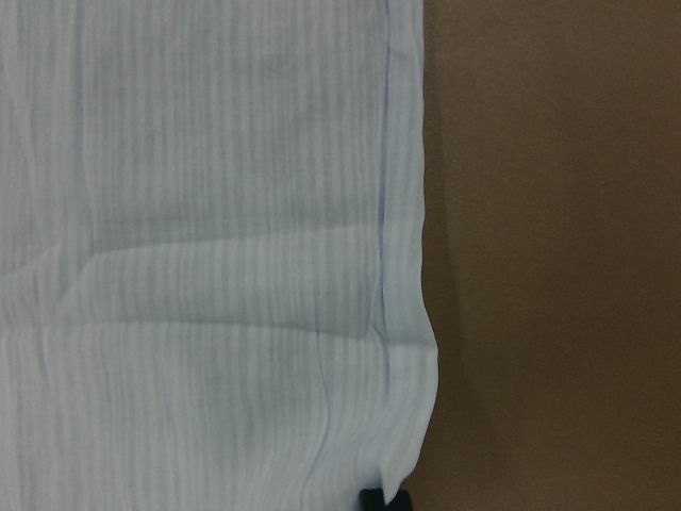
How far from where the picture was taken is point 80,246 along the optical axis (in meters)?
0.185

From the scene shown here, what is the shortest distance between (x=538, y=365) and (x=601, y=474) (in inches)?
1.84

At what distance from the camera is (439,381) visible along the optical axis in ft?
0.605

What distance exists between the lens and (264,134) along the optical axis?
7.32 inches

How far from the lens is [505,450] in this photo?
18.4 cm

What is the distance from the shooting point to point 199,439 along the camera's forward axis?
18.5 cm

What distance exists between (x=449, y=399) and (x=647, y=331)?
0.257 feet

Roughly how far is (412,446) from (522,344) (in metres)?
0.056

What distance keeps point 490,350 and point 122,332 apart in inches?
5.43

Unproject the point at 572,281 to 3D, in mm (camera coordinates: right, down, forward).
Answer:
(87, 10, 184)

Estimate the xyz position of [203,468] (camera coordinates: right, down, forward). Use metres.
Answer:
(-0.052, 0.081, 0.185)

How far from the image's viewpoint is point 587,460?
18.3cm

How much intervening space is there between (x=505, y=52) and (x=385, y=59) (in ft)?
0.150

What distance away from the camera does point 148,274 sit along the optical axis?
18.5 cm

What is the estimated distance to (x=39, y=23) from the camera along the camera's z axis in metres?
0.187

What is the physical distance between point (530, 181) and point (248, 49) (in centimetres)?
11.7

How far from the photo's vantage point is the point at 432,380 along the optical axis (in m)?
0.181

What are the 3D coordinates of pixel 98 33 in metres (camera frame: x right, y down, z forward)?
(-0.093, -0.084, 0.187)
